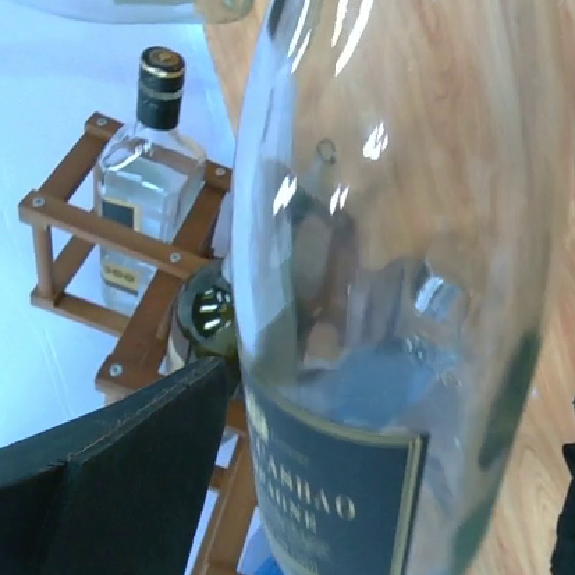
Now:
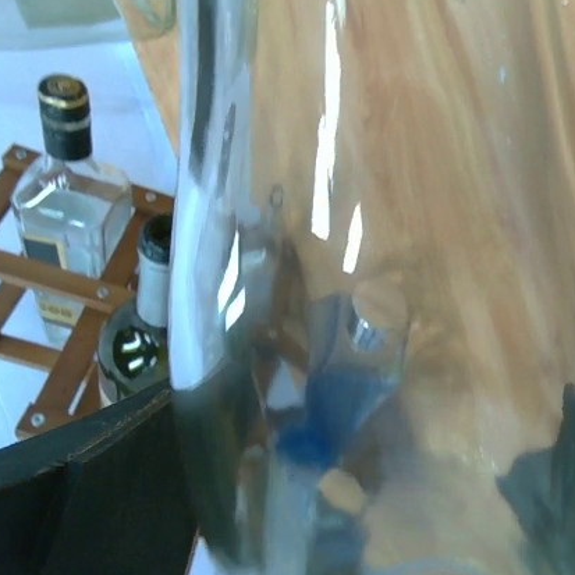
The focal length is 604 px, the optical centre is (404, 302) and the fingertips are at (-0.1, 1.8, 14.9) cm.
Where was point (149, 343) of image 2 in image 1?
[228, 303]
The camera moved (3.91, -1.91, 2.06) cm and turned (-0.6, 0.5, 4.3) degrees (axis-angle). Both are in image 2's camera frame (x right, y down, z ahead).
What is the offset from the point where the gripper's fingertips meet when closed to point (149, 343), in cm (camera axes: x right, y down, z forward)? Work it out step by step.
Match in image 1: (228, 303)
Lens distortion: small
Without the rotation = (228, 303) rotated by (0.6, -0.5, -4.3) degrees = (223, 310)
Parallax in x = 223 − 149 = 74 px
Pixels from centre = 223 − 404 = -181 px
Depth = (focal length × move right − pixels from centre × move ahead) ÷ parallax = (604 × 3.91 − (-181) × 2.06) ÷ 74 = (2361.64 − (-372.86)) ÷ 74 = 2734.5 ÷ 74 = 37.0 cm
Right of the camera = (x − centre x) × depth ÷ focal length = (149 − 404) × 37.0 ÷ 604 = -15.6 cm
Down from the camera = (y − centre y) × depth ÷ focal length = (343 − 302) × 37.0 ÷ 604 = 2.5 cm
Offset = (right, down, depth) − fingertips = (-15.6, 2.5, 37.0) − (-0.1, 1.8, 14.9) = (-15.5, 0.7, 22.1) cm
Would closing now pinch that exact spot? no
